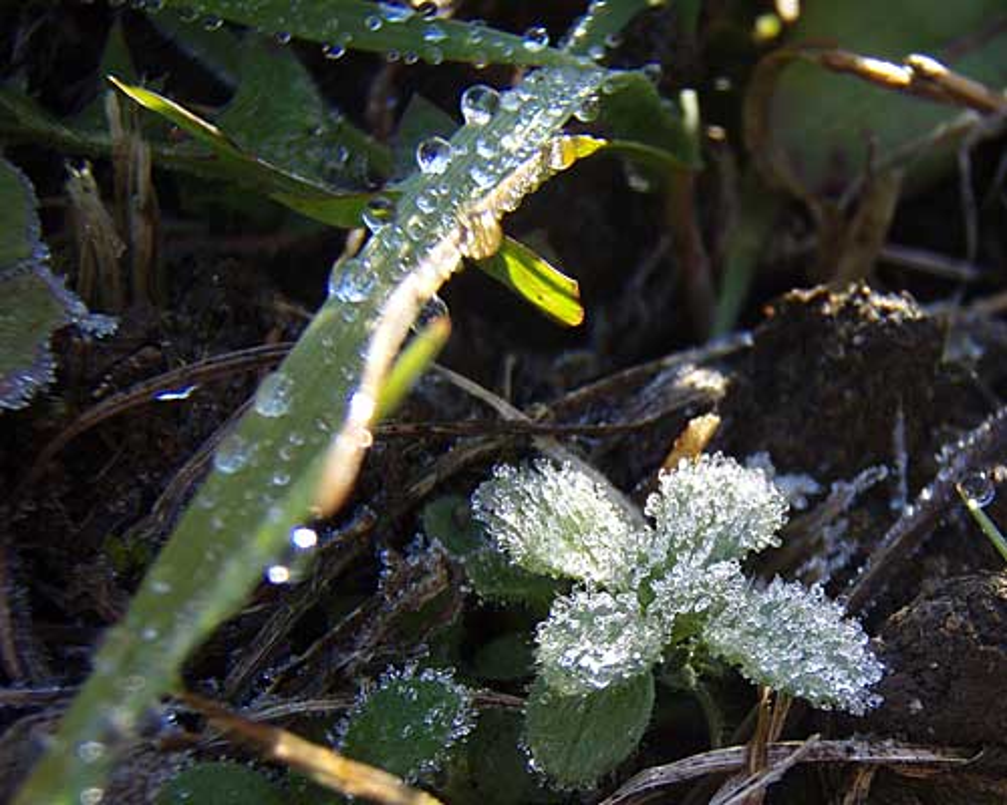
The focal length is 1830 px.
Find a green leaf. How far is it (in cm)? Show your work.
Location: (254, 166)
Opposite edges: (109, 79), (357, 224)
Size in pixels = sqrt((357 - 109)^2 + (224 - 79)^2) = 287 px
True size: about 1.9 cm
Depth = focal length * true size / size in pixels = 1830 * 1.9 / 287 = 12.1 cm
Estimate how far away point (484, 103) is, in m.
0.121
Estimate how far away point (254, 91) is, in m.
0.130
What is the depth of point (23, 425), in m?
0.117
